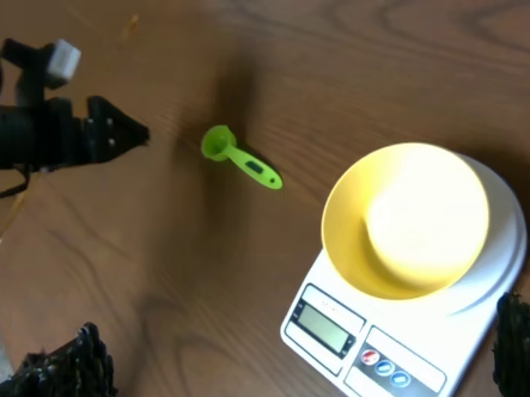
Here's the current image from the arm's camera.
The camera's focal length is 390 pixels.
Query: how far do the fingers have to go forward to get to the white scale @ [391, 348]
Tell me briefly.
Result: About 16.4 cm.
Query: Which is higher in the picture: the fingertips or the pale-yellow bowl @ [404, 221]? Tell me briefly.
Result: The pale-yellow bowl @ [404, 221] is higher in the picture.
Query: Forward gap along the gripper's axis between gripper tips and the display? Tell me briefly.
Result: 21.0 cm in the pointing direction.
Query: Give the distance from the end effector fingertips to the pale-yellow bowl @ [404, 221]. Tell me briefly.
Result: 24.2 cm away.
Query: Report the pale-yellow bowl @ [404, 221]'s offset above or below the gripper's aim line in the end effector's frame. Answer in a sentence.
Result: Go 6.6 cm down.
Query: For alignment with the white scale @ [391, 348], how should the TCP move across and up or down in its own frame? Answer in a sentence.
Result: Shift 8.1 cm right and 15.4 cm down.
